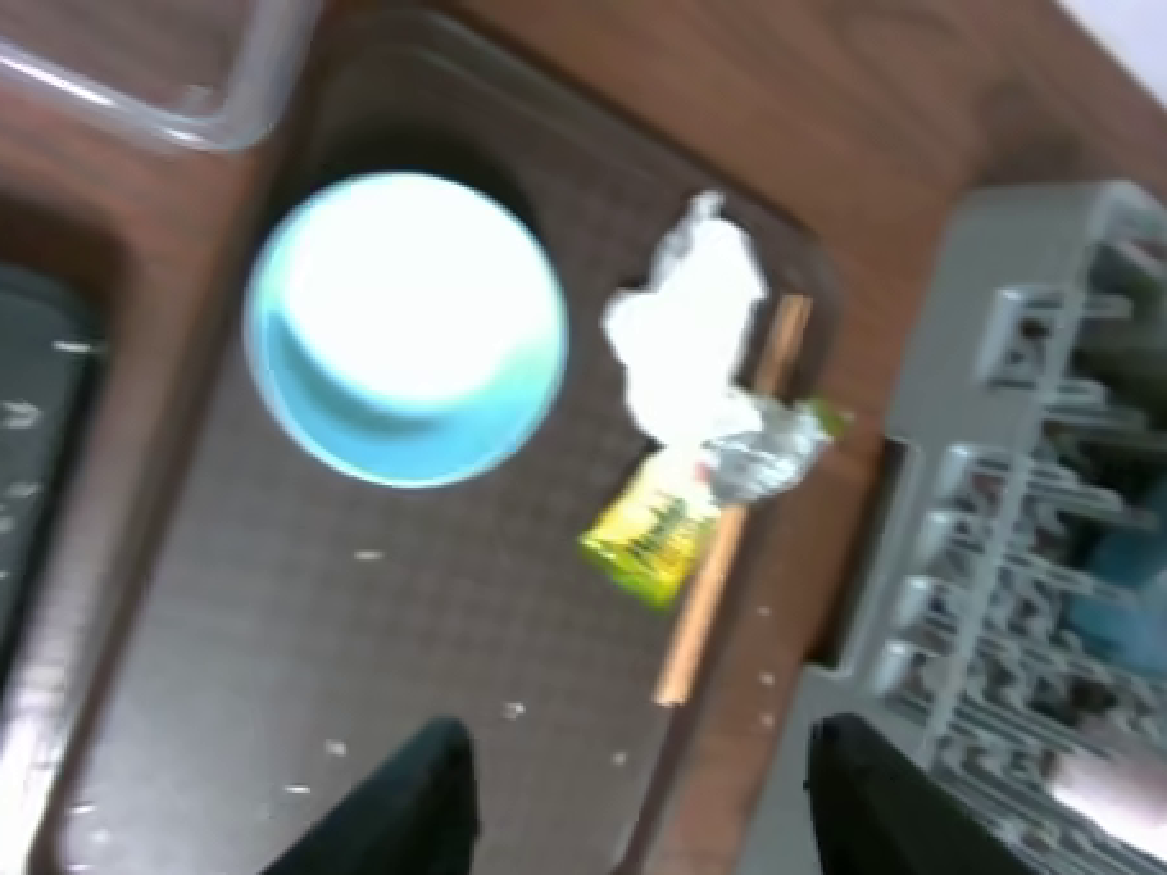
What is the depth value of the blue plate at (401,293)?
35.8 centimeters
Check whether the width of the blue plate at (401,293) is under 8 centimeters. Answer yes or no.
no
